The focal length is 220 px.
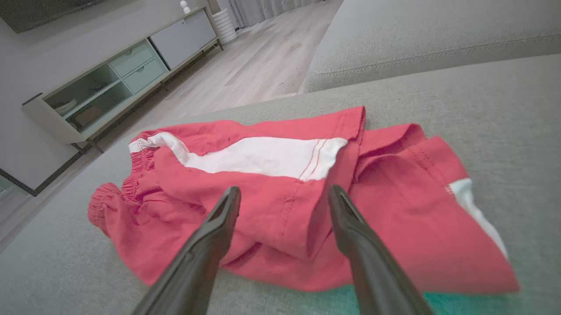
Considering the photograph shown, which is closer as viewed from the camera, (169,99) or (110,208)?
(110,208)

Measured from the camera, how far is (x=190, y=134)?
266 mm

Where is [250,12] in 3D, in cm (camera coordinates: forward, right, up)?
(313.6, -44.4, 242.2)

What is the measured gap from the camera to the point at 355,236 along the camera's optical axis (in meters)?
0.076

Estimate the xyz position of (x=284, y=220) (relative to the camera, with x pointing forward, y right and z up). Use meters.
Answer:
(0.109, 0.002, -0.023)

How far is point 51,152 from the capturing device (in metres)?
1.573

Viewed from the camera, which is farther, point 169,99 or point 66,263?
point 169,99

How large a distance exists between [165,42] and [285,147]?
8.019 feet

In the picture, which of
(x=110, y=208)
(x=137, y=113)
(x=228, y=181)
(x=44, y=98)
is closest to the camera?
(x=228, y=181)

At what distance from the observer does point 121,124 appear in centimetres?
196.4

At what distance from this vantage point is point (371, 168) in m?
0.132

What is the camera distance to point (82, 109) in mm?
1607

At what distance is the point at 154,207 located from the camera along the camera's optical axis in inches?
7.24

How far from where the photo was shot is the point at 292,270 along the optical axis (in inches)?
4.39

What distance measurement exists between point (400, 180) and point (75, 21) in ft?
8.561

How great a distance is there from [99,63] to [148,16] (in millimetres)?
986

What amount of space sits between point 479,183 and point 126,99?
2269 millimetres

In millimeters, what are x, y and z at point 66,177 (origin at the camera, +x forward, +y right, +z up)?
(1539, -1586, -16)

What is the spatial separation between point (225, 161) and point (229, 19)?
333.2cm

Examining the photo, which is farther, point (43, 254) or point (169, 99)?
point (169, 99)

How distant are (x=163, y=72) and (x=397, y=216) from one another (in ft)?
7.873

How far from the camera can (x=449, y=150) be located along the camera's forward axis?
0.388 ft

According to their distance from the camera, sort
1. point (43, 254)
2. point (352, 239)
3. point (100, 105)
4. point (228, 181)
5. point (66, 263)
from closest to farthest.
point (352, 239) < point (228, 181) < point (66, 263) < point (43, 254) < point (100, 105)
